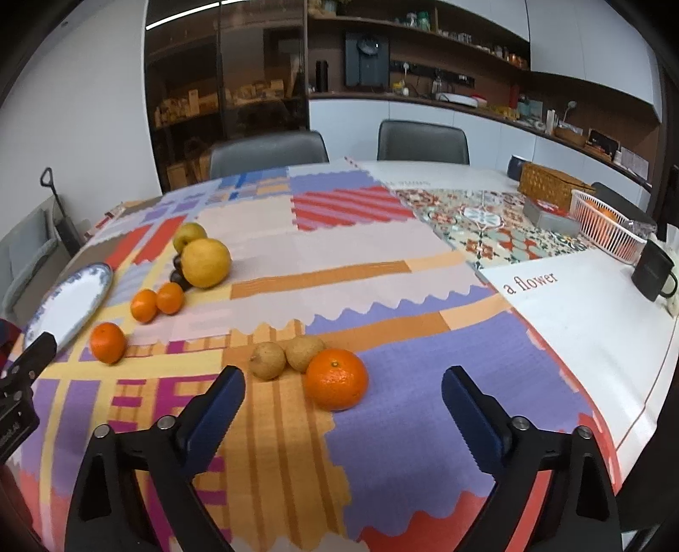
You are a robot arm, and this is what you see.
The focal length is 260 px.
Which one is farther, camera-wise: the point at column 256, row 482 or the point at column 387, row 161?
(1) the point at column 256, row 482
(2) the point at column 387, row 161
2
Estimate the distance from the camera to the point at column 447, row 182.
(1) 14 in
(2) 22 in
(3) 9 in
2
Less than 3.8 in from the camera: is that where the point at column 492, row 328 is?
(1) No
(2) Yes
1
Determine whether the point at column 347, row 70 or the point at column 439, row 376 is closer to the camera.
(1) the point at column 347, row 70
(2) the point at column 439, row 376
2
